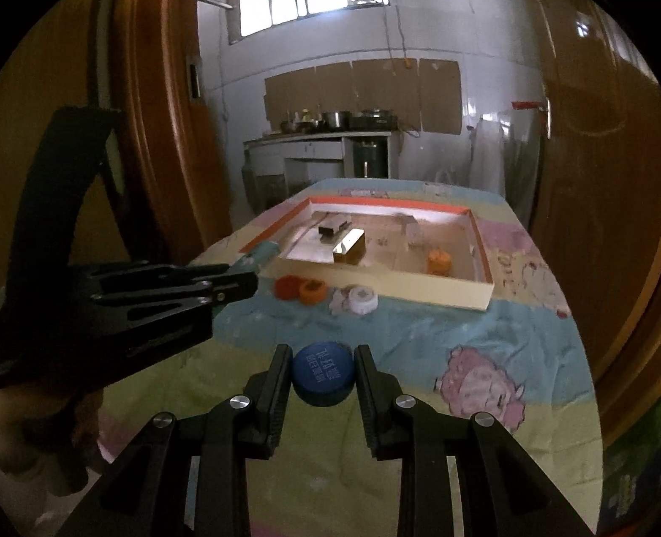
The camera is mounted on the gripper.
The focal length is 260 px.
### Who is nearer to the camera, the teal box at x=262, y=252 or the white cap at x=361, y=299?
teal box

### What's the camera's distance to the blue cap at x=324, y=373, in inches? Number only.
4.1

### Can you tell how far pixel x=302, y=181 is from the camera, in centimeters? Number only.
215.6

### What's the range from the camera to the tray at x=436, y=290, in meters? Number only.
0.242

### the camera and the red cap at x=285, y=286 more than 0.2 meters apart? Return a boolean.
true

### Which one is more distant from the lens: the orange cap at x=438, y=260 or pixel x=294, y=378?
orange cap at x=438, y=260

